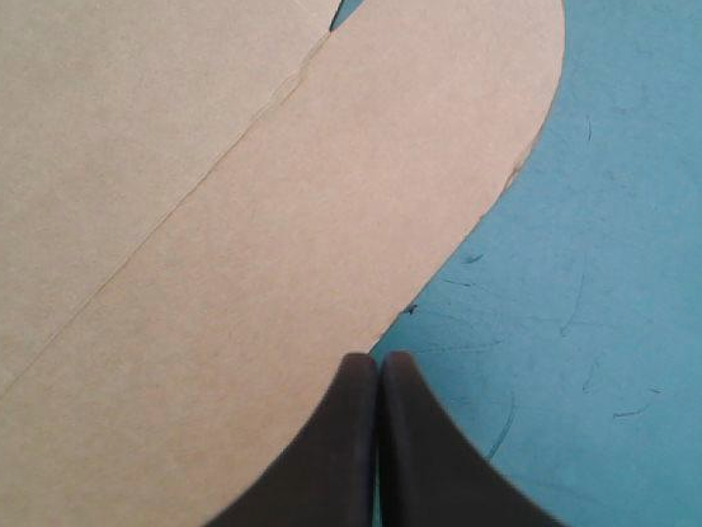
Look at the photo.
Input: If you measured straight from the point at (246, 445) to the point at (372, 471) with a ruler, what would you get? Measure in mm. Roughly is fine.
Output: ~154 millimetres.
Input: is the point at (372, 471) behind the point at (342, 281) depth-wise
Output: No.
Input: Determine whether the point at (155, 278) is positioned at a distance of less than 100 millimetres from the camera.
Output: No.
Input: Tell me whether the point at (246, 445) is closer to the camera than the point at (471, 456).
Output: No.
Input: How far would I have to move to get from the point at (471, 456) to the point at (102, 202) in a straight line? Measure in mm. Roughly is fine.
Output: ~210 millimetres.
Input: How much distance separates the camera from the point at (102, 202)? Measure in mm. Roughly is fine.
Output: ~253 millimetres.
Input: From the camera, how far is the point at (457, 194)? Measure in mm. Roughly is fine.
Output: ~253 millimetres.
